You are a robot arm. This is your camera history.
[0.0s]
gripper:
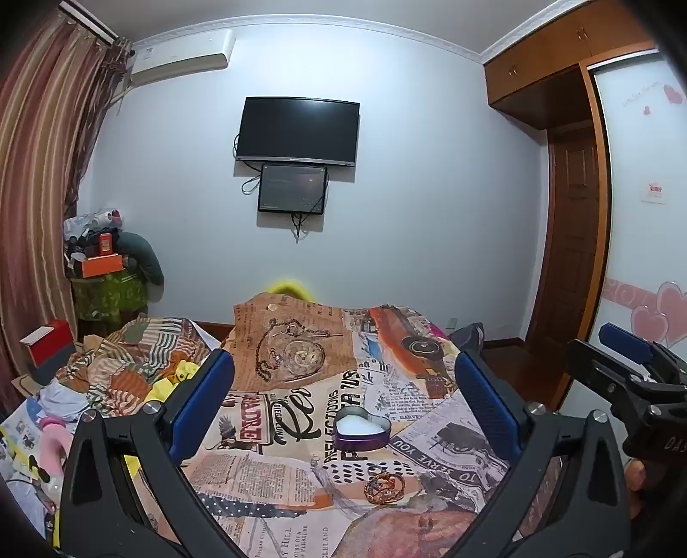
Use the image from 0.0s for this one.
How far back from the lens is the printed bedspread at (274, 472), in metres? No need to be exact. Roughly 0.3 meters.
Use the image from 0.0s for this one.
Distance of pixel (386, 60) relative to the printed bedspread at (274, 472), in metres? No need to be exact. Roughly 2.2 meters.
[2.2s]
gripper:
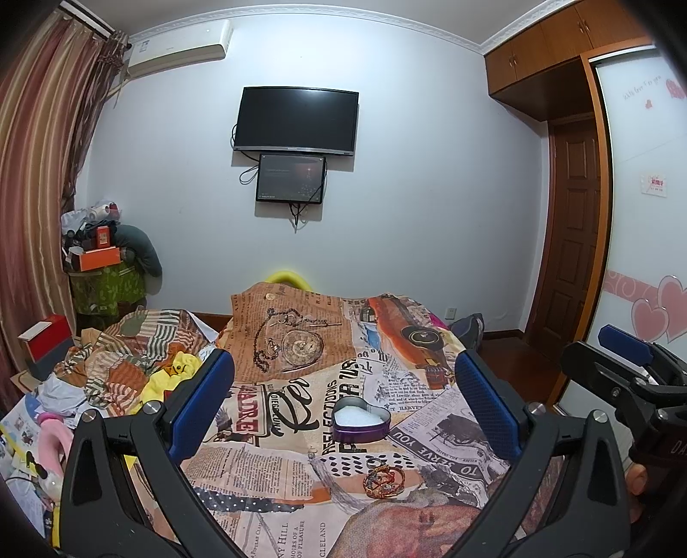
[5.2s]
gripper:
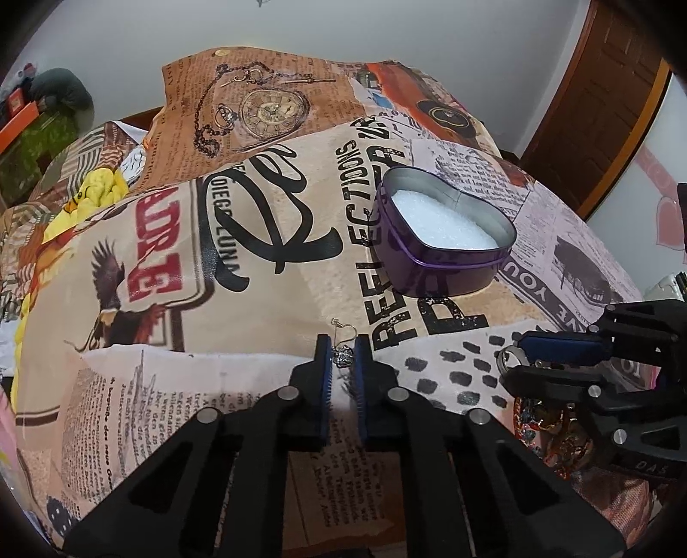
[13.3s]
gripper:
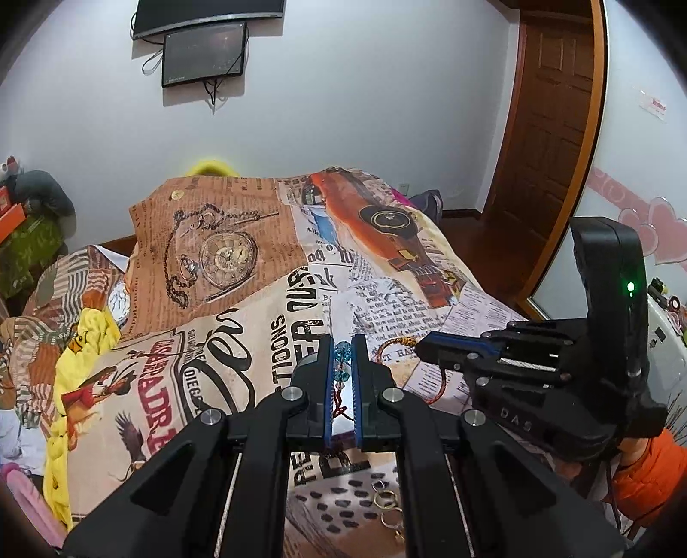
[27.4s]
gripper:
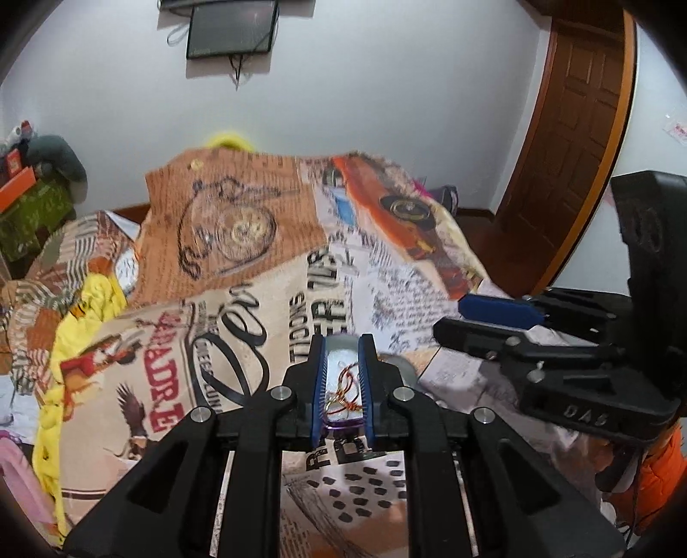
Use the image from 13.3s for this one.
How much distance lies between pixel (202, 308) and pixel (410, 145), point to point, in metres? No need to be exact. Roughly 1.6 meters.
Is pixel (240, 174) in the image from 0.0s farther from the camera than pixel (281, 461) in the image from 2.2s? Yes.
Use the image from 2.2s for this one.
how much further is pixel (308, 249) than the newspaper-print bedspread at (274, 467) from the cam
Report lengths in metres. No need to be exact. Roughly 1.4 meters.
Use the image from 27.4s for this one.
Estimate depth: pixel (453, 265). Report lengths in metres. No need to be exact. Roughly 0.4 meters.
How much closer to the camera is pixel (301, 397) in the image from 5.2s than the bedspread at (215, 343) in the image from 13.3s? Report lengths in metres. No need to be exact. 0.2 meters.
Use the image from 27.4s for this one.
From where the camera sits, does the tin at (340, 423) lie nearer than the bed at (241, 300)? Yes.
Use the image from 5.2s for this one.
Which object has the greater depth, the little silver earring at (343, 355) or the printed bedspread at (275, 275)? The printed bedspread.
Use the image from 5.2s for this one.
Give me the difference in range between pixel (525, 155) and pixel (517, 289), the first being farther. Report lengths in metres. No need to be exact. Roughly 1.5 meters.
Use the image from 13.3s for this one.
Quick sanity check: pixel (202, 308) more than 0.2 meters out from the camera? Yes.
